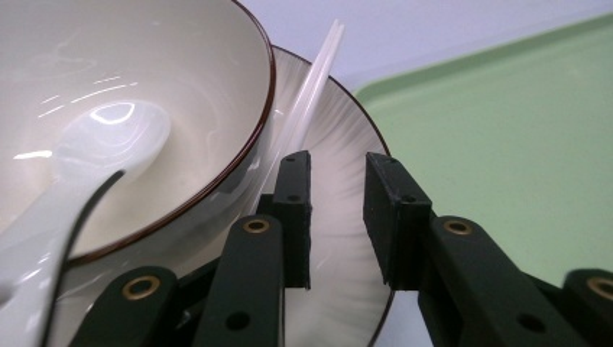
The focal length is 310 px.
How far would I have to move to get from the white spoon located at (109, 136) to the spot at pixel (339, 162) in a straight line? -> approx 10.1 cm
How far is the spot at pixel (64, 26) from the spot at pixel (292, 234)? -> Roughly 12.8 cm.
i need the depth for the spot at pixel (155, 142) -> 13.3 cm from the camera.
